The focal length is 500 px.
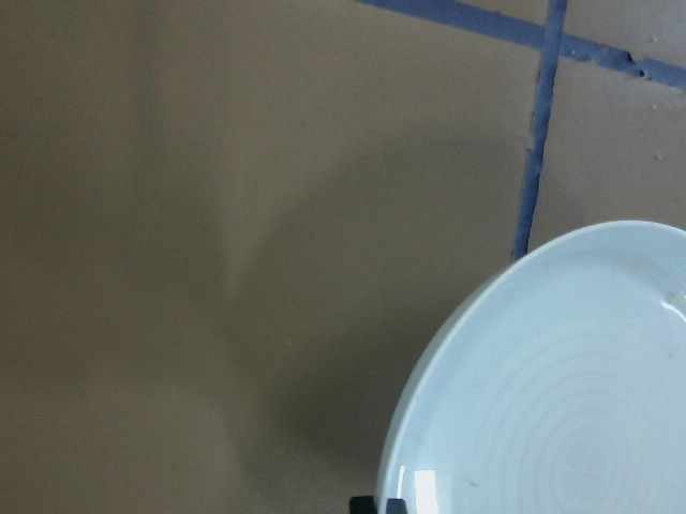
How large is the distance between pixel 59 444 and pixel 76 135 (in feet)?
0.338

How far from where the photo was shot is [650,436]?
0.199 meters

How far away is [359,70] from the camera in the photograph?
18.6 cm

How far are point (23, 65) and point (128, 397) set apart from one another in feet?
0.364

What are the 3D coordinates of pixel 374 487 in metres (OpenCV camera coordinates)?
(0.014, 0.100, 0.218)

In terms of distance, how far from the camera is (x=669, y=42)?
24.2 cm

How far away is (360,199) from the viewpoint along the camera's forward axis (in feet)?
0.639

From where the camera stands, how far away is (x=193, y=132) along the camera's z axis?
16.8cm

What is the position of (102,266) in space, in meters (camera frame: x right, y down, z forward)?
(-0.079, 0.002, 0.164)

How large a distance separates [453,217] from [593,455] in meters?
0.108

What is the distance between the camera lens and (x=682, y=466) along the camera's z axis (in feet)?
0.668

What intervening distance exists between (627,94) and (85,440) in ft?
0.897

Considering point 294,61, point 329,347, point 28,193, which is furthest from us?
point 329,347

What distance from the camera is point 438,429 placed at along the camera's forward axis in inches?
6.79

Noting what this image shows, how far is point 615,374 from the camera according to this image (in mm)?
192

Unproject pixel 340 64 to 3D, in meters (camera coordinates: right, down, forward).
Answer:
(-0.001, -0.072, 0.183)

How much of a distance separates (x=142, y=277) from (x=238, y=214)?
0.039 meters

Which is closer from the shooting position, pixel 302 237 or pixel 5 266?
pixel 5 266

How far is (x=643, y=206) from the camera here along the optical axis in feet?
0.832

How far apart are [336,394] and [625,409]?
0.114 m

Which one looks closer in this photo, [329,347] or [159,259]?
[159,259]

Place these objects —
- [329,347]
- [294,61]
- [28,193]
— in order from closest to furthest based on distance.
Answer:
[28,193] → [294,61] → [329,347]

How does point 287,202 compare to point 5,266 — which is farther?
point 287,202
